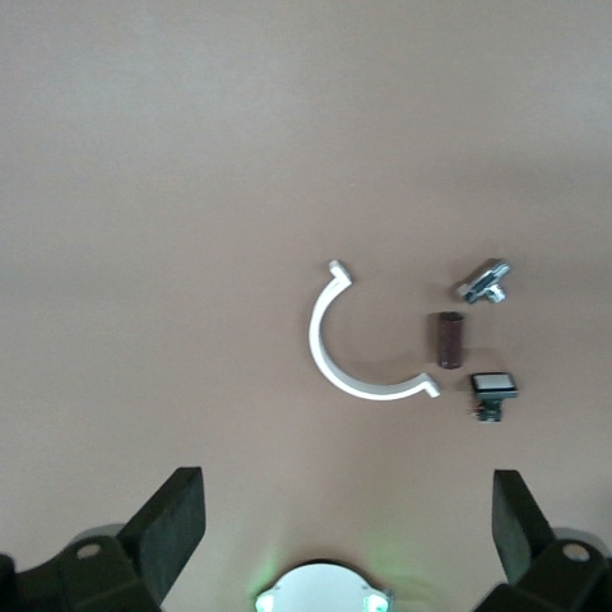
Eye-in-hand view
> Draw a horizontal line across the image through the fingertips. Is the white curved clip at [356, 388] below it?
No.
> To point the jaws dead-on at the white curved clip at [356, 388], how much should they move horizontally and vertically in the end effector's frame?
Left 0.7 in; down 2.6 in.
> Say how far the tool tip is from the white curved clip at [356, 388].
About 16.7 in.
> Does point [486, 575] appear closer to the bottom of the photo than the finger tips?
Yes.
